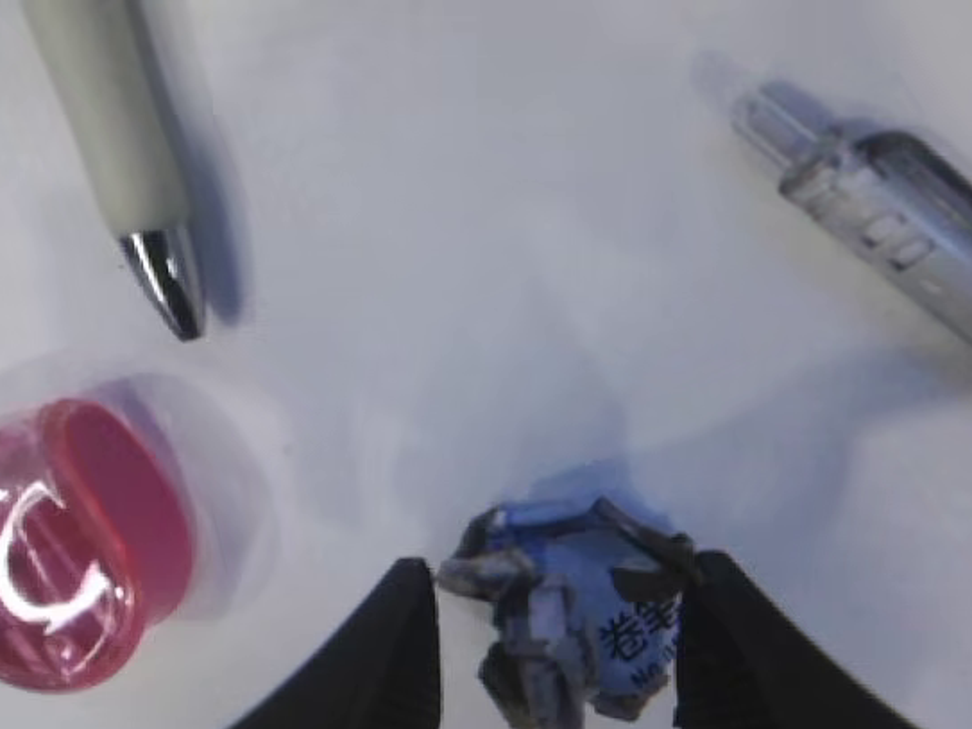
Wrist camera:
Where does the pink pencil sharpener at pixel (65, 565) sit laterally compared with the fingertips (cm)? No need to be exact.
7 cm to the left
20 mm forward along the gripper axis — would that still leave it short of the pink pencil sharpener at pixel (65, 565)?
No
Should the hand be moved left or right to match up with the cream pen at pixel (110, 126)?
Left
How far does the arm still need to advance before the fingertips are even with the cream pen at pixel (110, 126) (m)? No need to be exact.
0.02 m
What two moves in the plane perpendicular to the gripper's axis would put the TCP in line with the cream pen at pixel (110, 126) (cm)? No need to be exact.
6 cm to the left / 6 cm up
